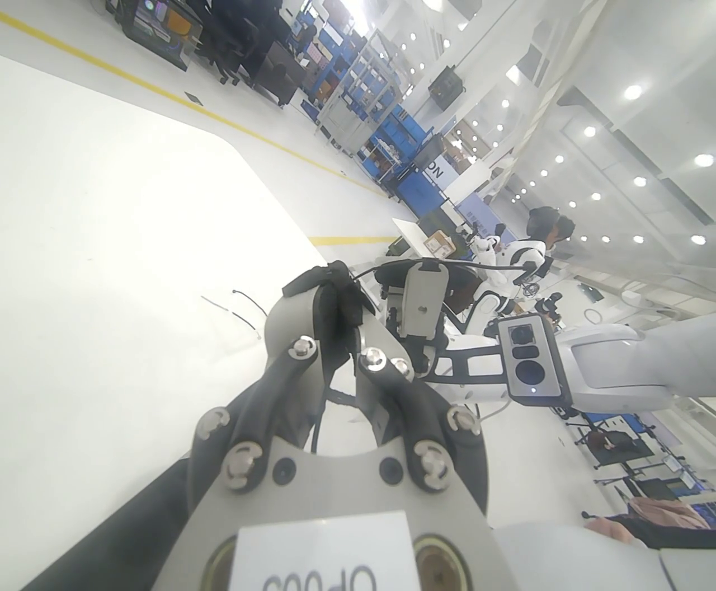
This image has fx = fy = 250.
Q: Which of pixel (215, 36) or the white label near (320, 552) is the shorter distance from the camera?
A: The white label near (320, 552)
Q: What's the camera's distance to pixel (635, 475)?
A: 12.0 feet
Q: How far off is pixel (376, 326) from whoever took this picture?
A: 0.4 feet
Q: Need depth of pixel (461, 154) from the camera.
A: 18.7 feet
